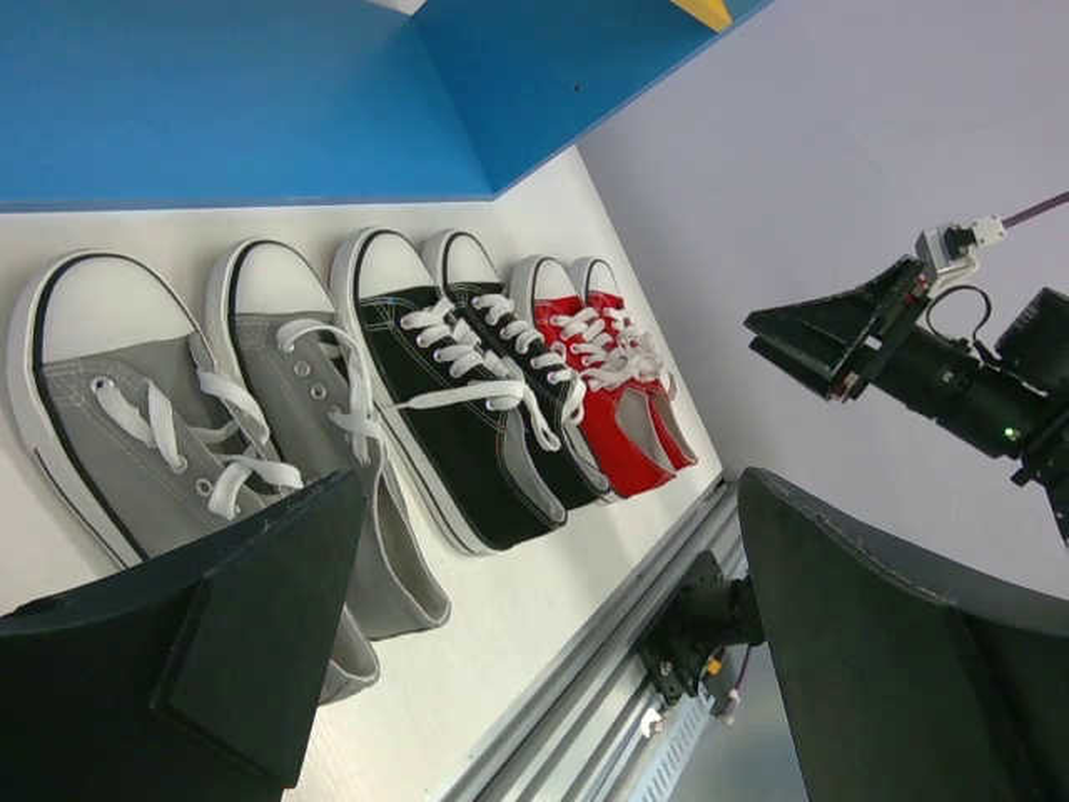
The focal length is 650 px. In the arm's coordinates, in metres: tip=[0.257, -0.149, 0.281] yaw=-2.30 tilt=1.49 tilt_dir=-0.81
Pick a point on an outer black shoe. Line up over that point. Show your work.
Outer black shoe: pixel (458, 263)
Spot straight below the gripper: (144, 655)
Gap right in the picture ~ 0.125 m
Gap up in the picture ~ 0.321 m
Picture right, in the arm's axes = (cos(yaw), sin(yaw)) = (cos(-2.30), sin(-2.30)) = (-0.666, -0.746)
Picture up, in the arm's axes = (-sin(yaw), cos(yaw)) = (0.746, -0.666)
Move = gap right * picture right + gap up * picture up = 0.125 * (-0.666, -0.746) + 0.321 * (0.746, -0.666) = (0.156, -0.307) m
New position = tip + move = (0.257, -0.149) + (0.156, -0.307) = (0.413, -0.456) m
Length of the move = sqrt(0.156**2 + (-0.307)**2) = 0.344 m
Lined up before the move (within 0.02 m)? 0.344 >= 0.02, so no
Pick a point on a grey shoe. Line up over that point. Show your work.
Grey shoe: pixel (276, 338)
Spot straight below the gripper: (144, 655)
Gap right in the picture ~ 0.001 m
Gap up in the picture ~ 0.163 m
Picture right, in the arm's axes = (cos(yaw), sin(yaw)) = (cos(-2.30), sin(-2.30)) = (-0.666, -0.746)
Picture up, in the arm's axes = (-sin(yaw), cos(yaw)) = (0.746, -0.666)
Move = gap right * picture right + gap up * picture up = 0.001 * (-0.666, -0.746) + 0.163 * (0.746, -0.666) = (0.121, -0.109) m
New position = tip + move = (0.257, -0.149) + (0.121, -0.109) = (0.378, -0.258) m
Length of the move = sqrt(0.121**2 + (-0.109)**2) = 0.163 m
Lined up before the move (within 0.02 m)? 0.163 >= 0.02, so no
